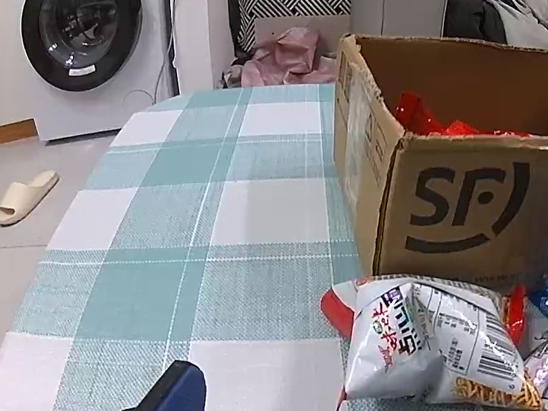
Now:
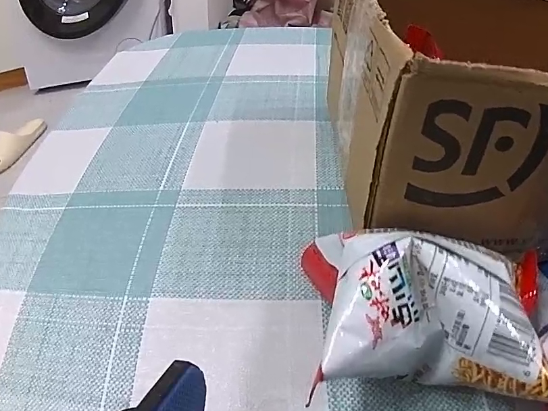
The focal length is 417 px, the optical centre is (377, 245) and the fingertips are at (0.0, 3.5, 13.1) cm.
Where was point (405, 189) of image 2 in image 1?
[405, 241]
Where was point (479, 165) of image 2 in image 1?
[465, 217]
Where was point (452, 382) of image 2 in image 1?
[453, 400]
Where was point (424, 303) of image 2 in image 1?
[425, 334]
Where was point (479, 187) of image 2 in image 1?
[467, 235]
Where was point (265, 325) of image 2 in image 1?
[293, 361]
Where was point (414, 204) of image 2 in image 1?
[414, 253]
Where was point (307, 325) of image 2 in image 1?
[329, 359]
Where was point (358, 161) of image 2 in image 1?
[365, 218]
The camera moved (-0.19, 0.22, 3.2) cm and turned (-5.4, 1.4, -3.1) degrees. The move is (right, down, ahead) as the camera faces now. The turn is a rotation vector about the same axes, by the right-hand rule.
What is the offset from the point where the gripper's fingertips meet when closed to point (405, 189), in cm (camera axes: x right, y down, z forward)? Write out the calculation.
In image 1: (405, 241)
Lens distortion: small
Corrected for the turn = (405, 241) rotated by (5.4, -1.4, 3.1) degrees = (396, 203)
Parallax in y = 203 - 189 = 14 px
Pixels from centre = 203 - 245 = -42 px
Depth = (focal length * move down - pixels from centre * move ahead) / parallax = (417 * 0.22 - (-42) * 3.2) / 14 = (91.74 - (-134.4)) / 14 = 226.14 / 14 = 16.2 cm
Right of the camera = (x - centre x) * depth / focal length = (405 - 377) * 16.2 / 417 = 1.1 cm
Down from the camera = (y - centre y) * depth / focal length = (189 - 245) * 16.2 / 417 = -2.2 cm
From the fingertips = (right, down, depth) - fingertips = (1.1, -2.2, 16.2) - (0.0, 3.5, 13.1) = (1.1, -5.7, 3.1) cm
Between the fingers? no
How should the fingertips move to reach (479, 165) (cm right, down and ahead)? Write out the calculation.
In image 1: (465, 217)
Lens distortion: too large to triangulate
Depth by eye ≈ 15.2 cm
Right of the camera = (x - centre x) * depth / focal length = (479 - 377) * 15.2 / 417 = 3.7 cm
Down from the camera = (y - centre y) * depth / focal length = (165 - 245) * 15.2 / 417 = -2.9 cm
From the fingertips = (right, down, depth) - fingertips = (3.7, -2.9, 15.2) - (0.0, 3.5, 13.1) = (3.7, -6.4, 2.1) cm
Between the fingers? no
